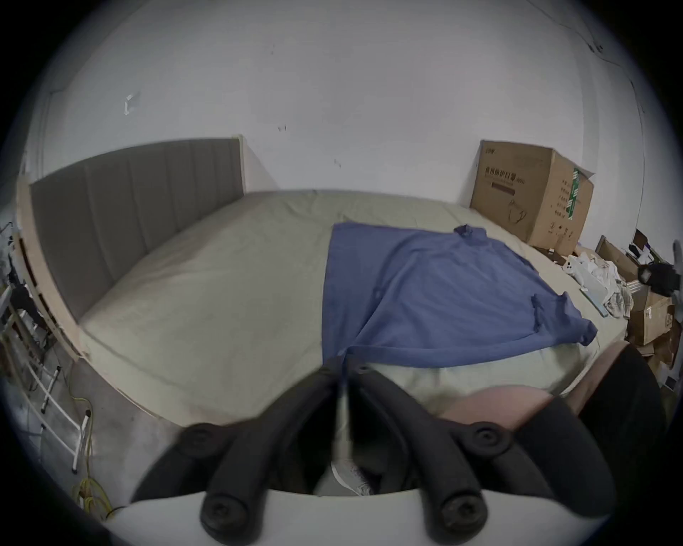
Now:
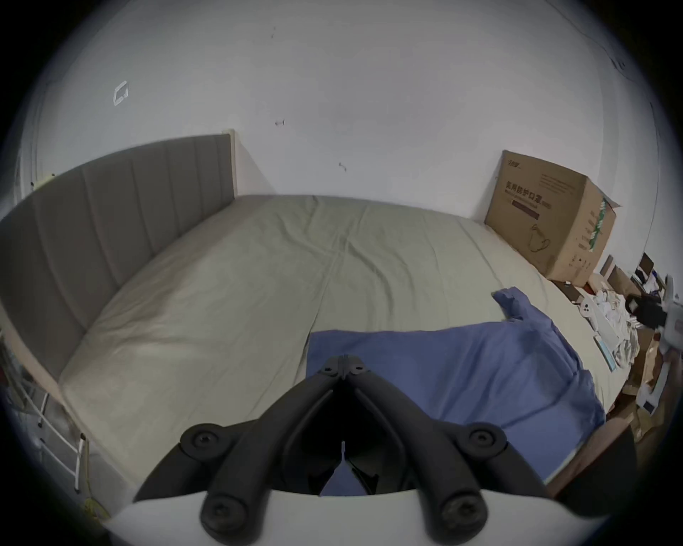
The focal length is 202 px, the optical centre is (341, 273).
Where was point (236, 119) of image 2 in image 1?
[241, 125]
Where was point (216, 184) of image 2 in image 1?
[229, 180]
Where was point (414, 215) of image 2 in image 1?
[401, 201]
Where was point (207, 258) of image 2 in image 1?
[228, 229]
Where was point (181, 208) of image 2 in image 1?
[201, 196]
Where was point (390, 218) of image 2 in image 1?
[379, 202]
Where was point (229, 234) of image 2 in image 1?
[244, 215]
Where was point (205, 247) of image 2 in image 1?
[225, 223]
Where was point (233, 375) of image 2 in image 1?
[255, 283]
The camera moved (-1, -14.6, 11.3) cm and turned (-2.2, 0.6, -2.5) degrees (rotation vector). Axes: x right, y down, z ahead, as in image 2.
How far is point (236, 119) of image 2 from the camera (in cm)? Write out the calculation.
Match in image 1: (241, 125)
Lens distortion: too large to triangulate
Estimated depth ≈ 76.3 cm
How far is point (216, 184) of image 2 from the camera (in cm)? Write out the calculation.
Match in image 1: (229, 180)
Lens distortion: too large to triangulate
Estimated depth ≈ 75.5 cm
